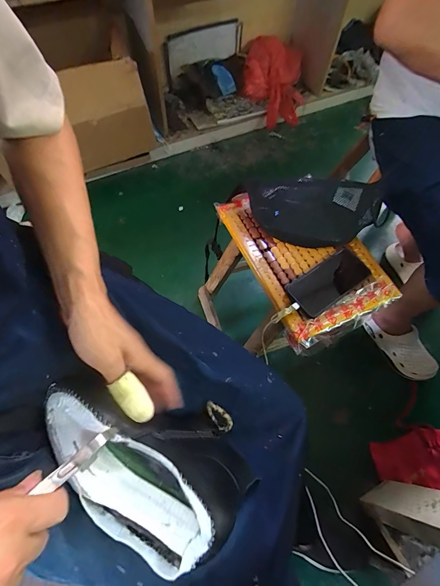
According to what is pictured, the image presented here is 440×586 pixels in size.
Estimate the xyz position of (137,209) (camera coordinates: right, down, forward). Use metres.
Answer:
(-0.347, -0.349, 1.266)

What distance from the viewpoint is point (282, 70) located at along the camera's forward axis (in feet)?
4.397

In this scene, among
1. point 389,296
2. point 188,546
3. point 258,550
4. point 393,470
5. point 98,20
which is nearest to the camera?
point 188,546

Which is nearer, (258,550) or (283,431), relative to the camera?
(258,550)

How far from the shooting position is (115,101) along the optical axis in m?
0.979

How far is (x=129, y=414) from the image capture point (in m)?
0.314

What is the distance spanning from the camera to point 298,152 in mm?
1412

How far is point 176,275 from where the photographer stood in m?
1.246

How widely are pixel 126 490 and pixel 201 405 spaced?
15.5 cm

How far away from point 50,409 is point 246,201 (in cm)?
54.2

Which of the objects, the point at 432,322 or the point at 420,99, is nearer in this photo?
the point at 420,99

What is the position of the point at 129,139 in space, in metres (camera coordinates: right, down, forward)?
(-0.313, -0.531, 1.047)

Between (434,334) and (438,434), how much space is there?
0.366 meters

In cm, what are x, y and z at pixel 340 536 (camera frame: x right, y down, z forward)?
(26.2, 52.9, 65.4)

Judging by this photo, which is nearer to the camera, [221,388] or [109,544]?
[109,544]

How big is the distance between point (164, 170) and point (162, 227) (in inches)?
11.02

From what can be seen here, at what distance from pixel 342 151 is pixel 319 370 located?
3.282 ft

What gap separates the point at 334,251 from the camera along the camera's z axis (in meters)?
0.625

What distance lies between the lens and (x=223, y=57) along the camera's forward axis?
138.7 cm

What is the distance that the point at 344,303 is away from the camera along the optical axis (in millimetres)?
580

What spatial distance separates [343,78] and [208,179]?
840mm

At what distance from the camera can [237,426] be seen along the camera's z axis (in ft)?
1.446

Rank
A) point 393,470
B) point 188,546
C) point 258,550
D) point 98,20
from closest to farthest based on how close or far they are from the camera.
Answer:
point 188,546 → point 258,550 → point 393,470 → point 98,20
